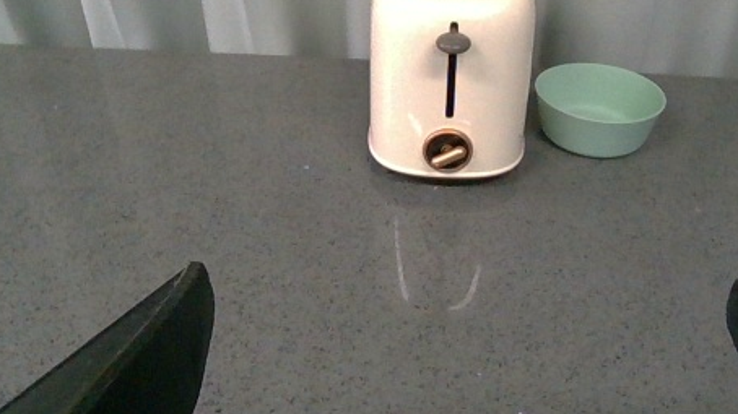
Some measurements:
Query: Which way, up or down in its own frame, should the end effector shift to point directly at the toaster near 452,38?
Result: Down.
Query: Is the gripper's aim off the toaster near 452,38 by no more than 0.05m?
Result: No.
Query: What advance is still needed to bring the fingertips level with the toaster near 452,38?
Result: Approximately 14.2in.
